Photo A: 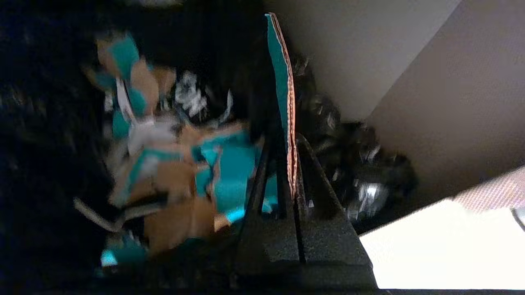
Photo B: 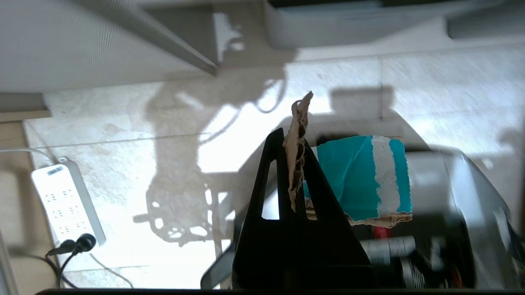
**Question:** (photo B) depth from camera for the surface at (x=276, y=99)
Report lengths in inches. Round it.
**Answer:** 25

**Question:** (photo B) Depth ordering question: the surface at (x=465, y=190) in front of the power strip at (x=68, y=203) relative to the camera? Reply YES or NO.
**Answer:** YES.

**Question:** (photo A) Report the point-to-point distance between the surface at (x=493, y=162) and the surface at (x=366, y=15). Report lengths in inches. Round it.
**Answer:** 6

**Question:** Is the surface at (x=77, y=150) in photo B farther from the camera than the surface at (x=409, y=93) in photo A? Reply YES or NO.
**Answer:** YES.

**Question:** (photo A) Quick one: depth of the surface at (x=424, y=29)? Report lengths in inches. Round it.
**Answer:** 8

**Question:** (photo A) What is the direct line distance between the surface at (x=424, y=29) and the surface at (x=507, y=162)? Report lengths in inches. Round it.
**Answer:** 4

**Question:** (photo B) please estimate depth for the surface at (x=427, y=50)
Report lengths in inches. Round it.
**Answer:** 24

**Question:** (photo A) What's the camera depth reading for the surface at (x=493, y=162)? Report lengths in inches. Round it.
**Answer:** 7

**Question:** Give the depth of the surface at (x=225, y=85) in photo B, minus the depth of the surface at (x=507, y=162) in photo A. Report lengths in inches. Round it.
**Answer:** 18

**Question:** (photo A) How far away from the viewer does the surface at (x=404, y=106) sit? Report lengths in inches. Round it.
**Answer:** 9

